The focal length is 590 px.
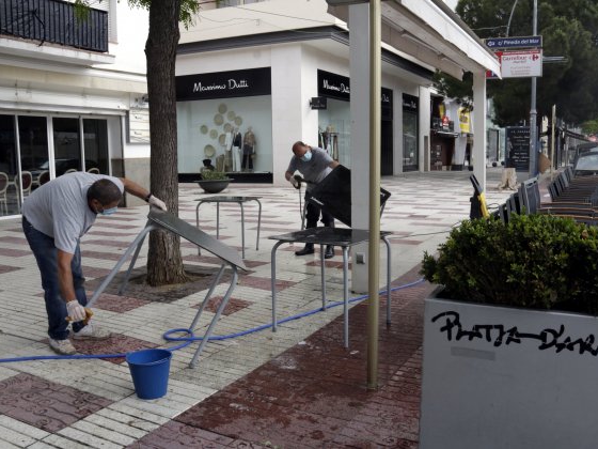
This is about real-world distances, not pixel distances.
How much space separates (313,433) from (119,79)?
13556mm

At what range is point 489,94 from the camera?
3084 centimetres

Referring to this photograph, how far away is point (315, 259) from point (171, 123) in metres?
2.85

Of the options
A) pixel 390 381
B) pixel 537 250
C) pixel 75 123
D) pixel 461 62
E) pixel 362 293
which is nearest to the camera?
pixel 537 250

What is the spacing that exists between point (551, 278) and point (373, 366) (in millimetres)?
1504

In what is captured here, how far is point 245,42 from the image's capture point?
73.9 feet

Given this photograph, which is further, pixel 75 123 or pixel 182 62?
pixel 182 62

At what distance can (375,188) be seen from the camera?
3552mm

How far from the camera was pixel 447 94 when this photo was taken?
32.0 metres

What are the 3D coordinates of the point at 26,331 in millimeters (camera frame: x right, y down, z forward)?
(-2351, 925, 5059)

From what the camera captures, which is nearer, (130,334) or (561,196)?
(130,334)

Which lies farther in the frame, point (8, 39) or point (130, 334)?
point (8, 39)

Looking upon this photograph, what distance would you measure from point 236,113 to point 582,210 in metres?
19.0

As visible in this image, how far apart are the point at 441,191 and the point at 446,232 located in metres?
10.5

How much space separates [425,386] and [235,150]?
22.2 metres

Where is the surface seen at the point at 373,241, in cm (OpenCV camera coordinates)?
(45, 10, 358)

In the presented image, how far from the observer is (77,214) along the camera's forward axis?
13.3ft

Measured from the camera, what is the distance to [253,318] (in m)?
5.42

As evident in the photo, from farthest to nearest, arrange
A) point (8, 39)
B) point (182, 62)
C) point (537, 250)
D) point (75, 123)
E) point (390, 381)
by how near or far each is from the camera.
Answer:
1. point (182, 62)
2. point (75, 123)
3. point (8, 39)
4. point (390, 381)
5. point (537, 250)

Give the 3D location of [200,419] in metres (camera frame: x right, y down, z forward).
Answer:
(-0.58, 1.14, 3.42)

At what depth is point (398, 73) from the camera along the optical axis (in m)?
30.4

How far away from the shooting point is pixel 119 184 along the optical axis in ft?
14.4

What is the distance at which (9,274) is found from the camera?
7.42m
